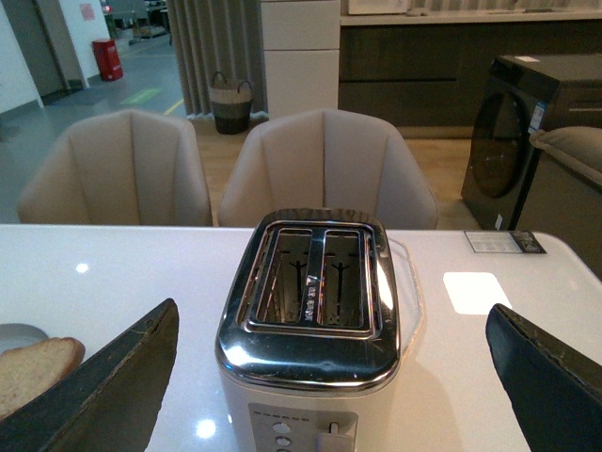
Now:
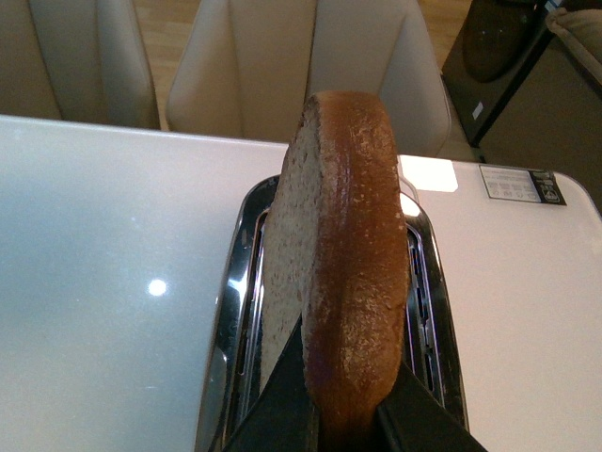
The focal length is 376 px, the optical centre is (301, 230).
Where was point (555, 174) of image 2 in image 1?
[534, 233]
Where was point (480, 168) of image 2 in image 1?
[465, 233]
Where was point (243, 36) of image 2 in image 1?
[272, 163]
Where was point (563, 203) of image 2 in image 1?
[544, 252]
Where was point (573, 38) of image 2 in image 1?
[556, 149]
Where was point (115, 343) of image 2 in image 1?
hidden
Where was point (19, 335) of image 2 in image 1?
hidden
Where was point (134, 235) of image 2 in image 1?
[190, 289]
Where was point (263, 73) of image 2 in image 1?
[289, 188]
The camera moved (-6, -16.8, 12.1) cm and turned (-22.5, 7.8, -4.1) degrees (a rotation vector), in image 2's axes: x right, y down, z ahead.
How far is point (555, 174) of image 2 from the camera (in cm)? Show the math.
Same point in image 1: (534, 233)
Lens distortion: small
With the camera's turn undone = (534, 233) rotated by (22.5, -7.8, 4.1) degrees = (485, 99)
Disparity in y = 99 - 174 = -75 px
Pixels from centre = 99 - 230 = -131 px
Depth = (focal length · move down - pixels from centre · move ahead) / disparity = (376 · (-16.8) - (-131) · 12.1) / (-75) = (-6316.8 - (-1585.1)) / (-75) = -4731.7 / (-75) = 63.1 cm
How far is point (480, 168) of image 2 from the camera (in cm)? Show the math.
Same point in image 1: (465, 233)
Lens distortion: small
With the camera's turn undone = (465, 233) rotated by (22.5, -7.8, 4.1) degrees = (421, 92)
Disparity in y = 92 - 168 = -76 px
Pixels from centre = 92 - 230 = -138 px
Depth = (focal length · move down - pixels from centre · move ahead) / disparity = (376 · (-16.8) - (-138) · 12.1) / (-76) = (-6316.8 - (-1669.8)) / (-76) = -4647 / (-76) = 61.1 cm
